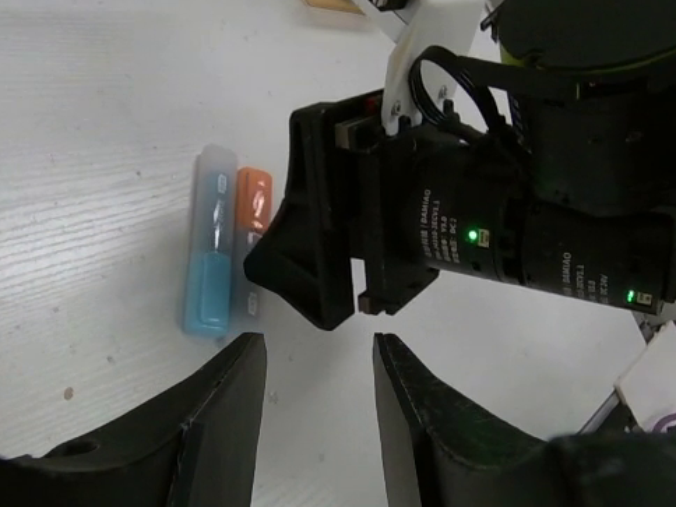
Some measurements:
Input: Give the depth of the spot at pixel (116, 55) relative to the camera. Give it in metres.
Output: 0.330m.
Input: What is the distance between the spot at pixel (348, 436) and the spot at pixel (510, 373), measured point to point? Give it in metres.
Output: 0.180m.
Input: Would you say the spot at pixel (362, 35) sits under 1.1m away from the camera? (yes/no)
Output: Yes.
Input: How much distance separates the camera from the spot at pixel (348, 436)? Give it in metres.
Output: 0.330m.
Input: Do you think the spot at pixel (590, 91) or the spot at pixel (673, 298) is closer to the camera?
Output: The spot at pixel (590, 91).
Input: I'd like the distance from the camera to the spot at pixel (510, 373). Give it in metres.
Output: 0.446m.
